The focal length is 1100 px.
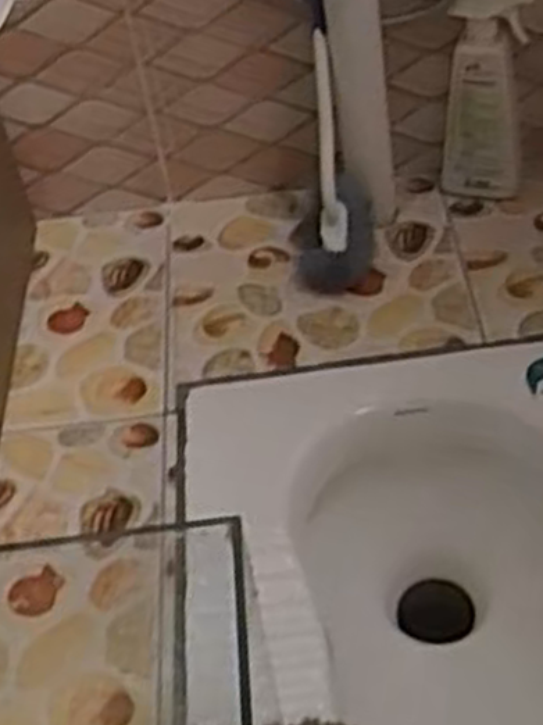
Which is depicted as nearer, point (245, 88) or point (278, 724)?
point (278, 724)

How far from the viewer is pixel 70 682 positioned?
2.790 ft

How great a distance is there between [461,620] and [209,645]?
0.964 ft

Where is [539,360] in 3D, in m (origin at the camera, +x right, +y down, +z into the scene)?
(0.244, -0.003, 1.008)

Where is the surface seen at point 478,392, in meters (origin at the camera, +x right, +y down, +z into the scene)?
(0.184, 0.025, 0.987)

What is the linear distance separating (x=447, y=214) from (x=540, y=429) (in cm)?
29.6

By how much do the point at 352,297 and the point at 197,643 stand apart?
14.73 inches

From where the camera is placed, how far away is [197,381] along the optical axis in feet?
3.401

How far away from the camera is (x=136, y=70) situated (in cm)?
109.6

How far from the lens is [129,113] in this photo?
112.6 centimetres

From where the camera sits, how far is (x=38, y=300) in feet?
3.733

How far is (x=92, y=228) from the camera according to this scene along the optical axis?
3.970 ft

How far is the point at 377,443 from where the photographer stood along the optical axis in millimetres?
1018

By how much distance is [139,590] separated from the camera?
35.09 inches

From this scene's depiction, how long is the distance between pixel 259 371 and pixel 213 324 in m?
0.079

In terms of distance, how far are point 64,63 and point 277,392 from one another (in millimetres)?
392

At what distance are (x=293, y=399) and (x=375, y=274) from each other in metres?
0.164

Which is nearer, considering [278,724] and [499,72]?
[278,724]

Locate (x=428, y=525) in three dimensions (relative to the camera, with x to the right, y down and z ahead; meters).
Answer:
(0.143, 0.146, 1.032)

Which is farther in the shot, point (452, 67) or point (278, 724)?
point (452, 67)

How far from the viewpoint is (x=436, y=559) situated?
105.9 centimetres
